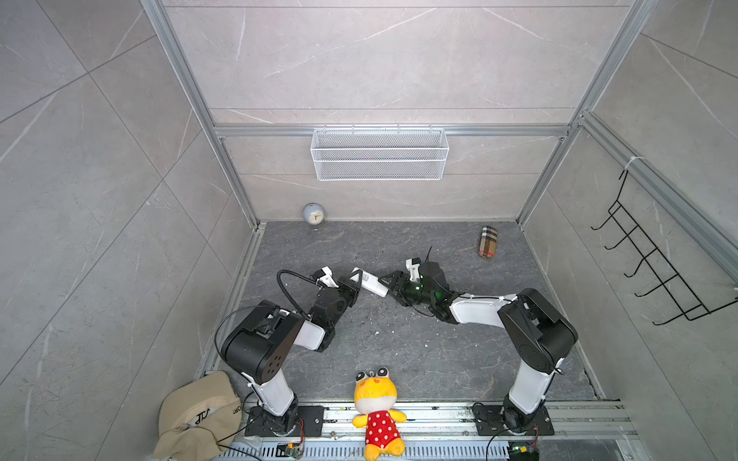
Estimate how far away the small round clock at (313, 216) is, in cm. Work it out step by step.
Opposite edges: (313, 201), (313, 230)
True size ≈ 12.2 cm
Size in pixels = 230 - 201 = 29 px
Focal length ≈ 280 px
Depth = focal length × true size / size in pixels = 280 × 12.2 / 29 = 117.8 cm
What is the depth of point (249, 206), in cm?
117.6
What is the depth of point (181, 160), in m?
0.80
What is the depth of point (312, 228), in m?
1.20
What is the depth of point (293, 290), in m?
1.01
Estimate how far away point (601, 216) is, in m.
0.87
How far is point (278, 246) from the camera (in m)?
1.15
